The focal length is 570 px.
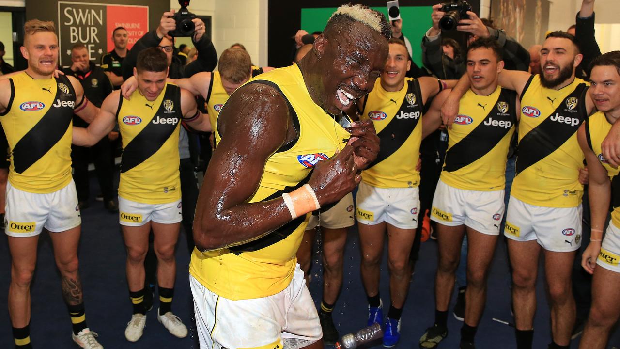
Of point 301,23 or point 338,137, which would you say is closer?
point 338,137

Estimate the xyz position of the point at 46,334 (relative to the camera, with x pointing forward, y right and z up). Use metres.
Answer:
(3.94, -1.83, -1.11)

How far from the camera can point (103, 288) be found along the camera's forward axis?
472 cm

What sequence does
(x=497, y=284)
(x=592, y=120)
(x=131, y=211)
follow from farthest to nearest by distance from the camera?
(x=497, y=284)
(x=131, y=211)
(x=592, y=120)

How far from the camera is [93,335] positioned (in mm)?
3854

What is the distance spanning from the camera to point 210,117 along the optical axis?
4316 mm

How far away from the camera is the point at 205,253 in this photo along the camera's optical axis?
214cm

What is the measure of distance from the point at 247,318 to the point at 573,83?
2.61 metres

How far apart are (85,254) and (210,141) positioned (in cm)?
192

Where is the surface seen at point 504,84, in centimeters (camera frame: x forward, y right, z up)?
(384, 131, 61)

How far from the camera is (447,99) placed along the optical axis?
3.88m

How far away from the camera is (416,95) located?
157 inches

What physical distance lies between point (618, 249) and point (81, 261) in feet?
14.5

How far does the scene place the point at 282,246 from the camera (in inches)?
83.7

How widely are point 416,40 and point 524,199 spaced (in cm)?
443

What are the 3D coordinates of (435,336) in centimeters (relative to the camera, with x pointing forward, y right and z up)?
(394, 87, -112)

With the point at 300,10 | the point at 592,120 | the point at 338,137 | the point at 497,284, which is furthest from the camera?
the point at 300,10

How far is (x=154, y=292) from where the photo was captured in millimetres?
4660

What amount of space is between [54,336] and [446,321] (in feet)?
9.15

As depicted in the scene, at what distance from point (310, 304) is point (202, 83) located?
2.49m

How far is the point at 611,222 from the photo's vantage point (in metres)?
3.18

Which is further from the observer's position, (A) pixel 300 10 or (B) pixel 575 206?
(A) pixel 300 10

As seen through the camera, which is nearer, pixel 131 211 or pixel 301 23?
pixel 131 211
